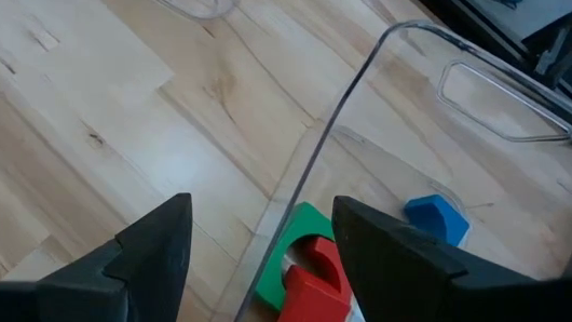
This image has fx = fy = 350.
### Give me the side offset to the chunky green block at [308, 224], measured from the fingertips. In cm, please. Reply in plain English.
3.3cm right to line up with the chunky green block at [308, 224].

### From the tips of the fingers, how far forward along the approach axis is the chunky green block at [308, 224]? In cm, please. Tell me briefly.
About 8.5cm, forward only.

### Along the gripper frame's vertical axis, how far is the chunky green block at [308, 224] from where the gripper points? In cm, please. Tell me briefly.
It's 6.1cm down in the gripper's frame.

